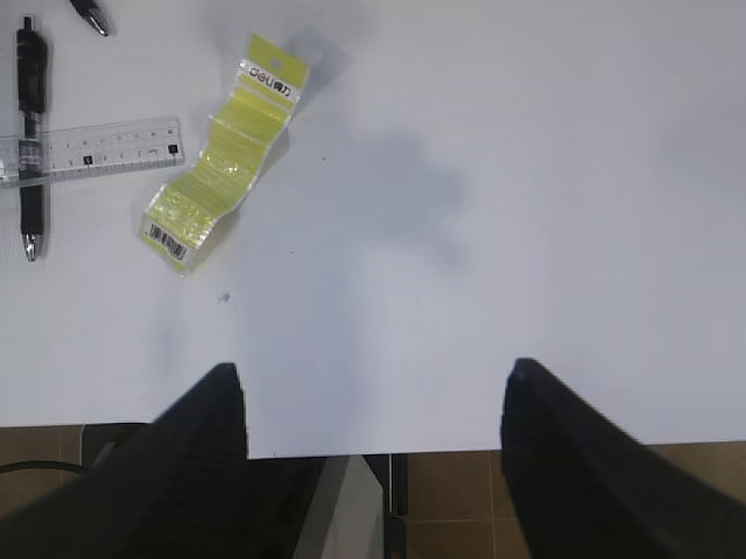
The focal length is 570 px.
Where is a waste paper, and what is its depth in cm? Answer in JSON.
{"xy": [227, 157], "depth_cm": 34.2}
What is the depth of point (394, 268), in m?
0.343
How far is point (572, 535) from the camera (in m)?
0.085
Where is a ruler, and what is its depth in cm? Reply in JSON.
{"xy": [94, 150], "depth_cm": 34.8}
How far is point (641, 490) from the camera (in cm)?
7.2
